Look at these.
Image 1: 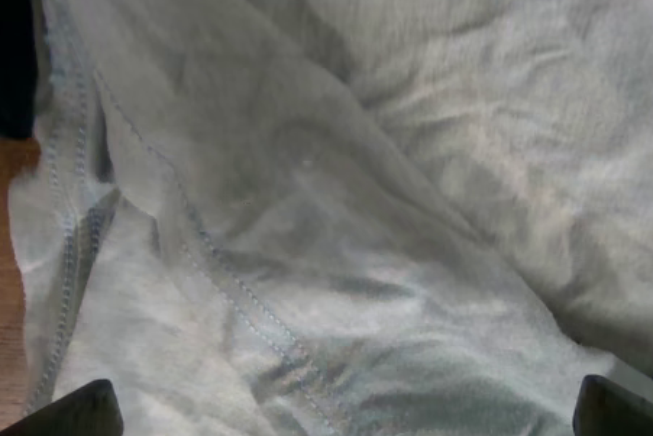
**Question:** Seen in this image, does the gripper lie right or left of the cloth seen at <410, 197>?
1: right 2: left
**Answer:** 2: left

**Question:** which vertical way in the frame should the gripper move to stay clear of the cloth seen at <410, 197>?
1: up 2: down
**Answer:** 2: down

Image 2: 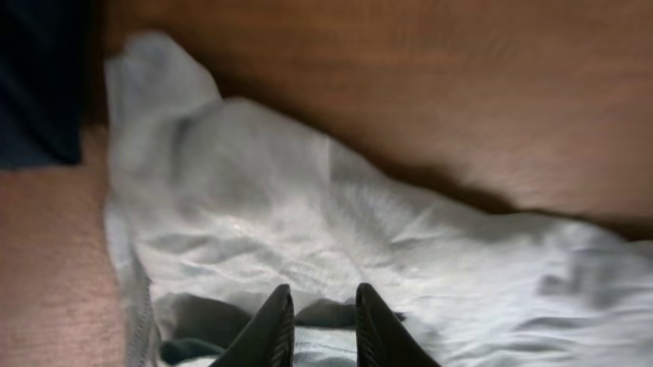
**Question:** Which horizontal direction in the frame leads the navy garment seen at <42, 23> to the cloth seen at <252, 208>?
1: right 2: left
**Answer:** 1: right

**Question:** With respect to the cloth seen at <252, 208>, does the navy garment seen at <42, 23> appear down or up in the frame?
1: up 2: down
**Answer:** 1: up

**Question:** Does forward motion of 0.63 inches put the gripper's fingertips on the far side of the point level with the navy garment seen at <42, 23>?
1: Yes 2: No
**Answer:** 2: No

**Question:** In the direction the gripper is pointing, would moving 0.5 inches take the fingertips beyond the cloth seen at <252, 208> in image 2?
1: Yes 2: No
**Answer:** 2: No

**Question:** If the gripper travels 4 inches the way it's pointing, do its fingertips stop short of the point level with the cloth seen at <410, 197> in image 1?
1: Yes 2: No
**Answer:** 2: No

